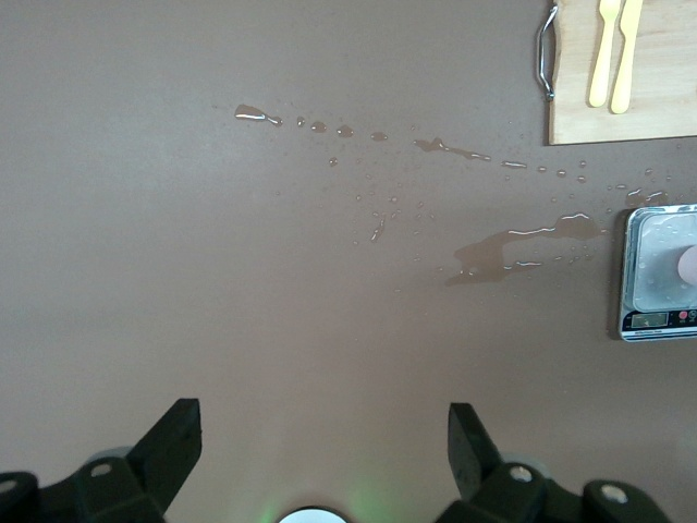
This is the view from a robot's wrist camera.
Could you tell me how far apart the point at (499, 197) and the point at (415, 405) really are? Round it. -> 35 centimetres
Who's farther from the camera here, the point at (608, 497) or the point at (603, 325)? -> The point at (603, 325)
Checking: how far is the point at (536, 397) from my camera right now? Round it. -> 68 centimetres
Distance of the point at (359, 150) from the lens? Round it. -> 59 centimetres
please estimate depth for the point at (170, 291)
Round it. -> 62 centimetres
From the camera, how far is the point at (415, 405)? Round it. -> 67 centimetres
how far away is the point at (536, 397) from the point at (359, 150)
Round it. -> 48 centimetres
